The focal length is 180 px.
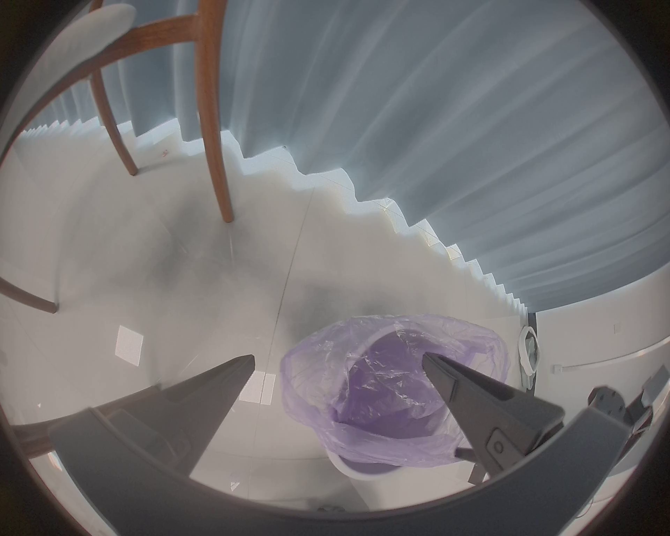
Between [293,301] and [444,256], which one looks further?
[444,256]

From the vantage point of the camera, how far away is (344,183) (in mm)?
583

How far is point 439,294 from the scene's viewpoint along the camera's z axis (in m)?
0.65

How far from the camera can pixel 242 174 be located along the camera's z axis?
436 mm

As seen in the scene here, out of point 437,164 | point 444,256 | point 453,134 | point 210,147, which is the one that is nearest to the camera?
point 210,147

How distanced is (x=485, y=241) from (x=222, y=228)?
941mm

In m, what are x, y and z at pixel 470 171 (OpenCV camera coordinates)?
(0.368, -0.265, 0.385)

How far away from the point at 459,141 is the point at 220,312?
2.338 ft

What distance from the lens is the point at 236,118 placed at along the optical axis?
351 mm

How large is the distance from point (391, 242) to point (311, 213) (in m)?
0.29

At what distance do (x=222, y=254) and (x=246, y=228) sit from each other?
0.09 meters

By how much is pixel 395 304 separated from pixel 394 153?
423 millimetres

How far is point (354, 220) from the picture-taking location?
55.9 cm

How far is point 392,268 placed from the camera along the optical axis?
57.0 centimetres

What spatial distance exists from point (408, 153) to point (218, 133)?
1.237ft

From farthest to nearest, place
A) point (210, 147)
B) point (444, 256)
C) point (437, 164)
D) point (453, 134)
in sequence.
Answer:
point (444, 256) → point (437, 164) → point (453, 134) → point (210, 147)

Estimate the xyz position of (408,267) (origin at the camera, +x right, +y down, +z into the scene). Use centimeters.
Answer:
(25.4, -0.5, 60.7)

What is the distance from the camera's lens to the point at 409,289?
581mm

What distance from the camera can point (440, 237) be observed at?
26.92 inches

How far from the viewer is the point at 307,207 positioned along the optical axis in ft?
1.64

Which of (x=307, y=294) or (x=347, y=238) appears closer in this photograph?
(x=307, y=294)

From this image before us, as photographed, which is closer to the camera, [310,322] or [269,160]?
[310,322]

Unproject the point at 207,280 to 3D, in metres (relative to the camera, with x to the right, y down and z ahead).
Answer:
(-0.274, 0.025, 0.339)
